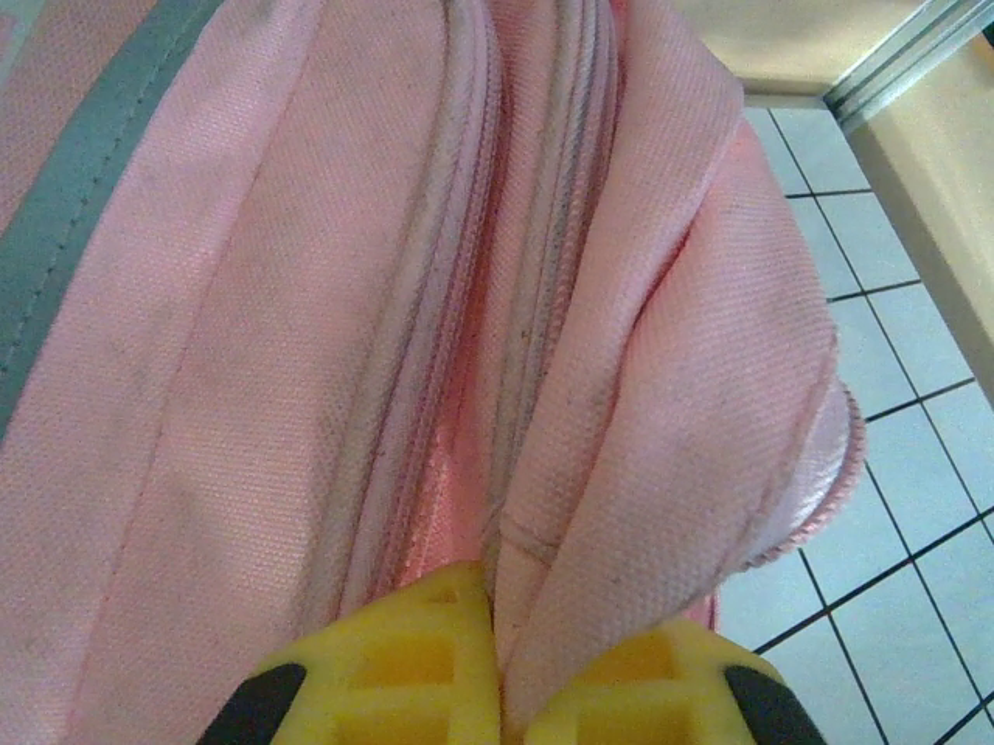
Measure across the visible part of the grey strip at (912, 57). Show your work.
Real size ≈ 5.0 cm
Opposite edges: (893, 35), (925, 73)
Apparent size = sqrt((925 - 893)^2 + (73 - 35)^2) = 50 px
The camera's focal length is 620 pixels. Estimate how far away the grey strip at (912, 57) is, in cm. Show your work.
Distance from the camera = focal length * real size / apparent size = 620 * 5.0 / 50 = 62.0 cm
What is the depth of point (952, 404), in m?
0.52
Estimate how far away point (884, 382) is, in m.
0.50
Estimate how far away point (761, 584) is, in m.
0.38
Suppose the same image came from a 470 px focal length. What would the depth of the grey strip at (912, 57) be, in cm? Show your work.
Distance from the camera = focal length * real size / apparent size = 470 * 5.0 / 50 = 47.0 cm
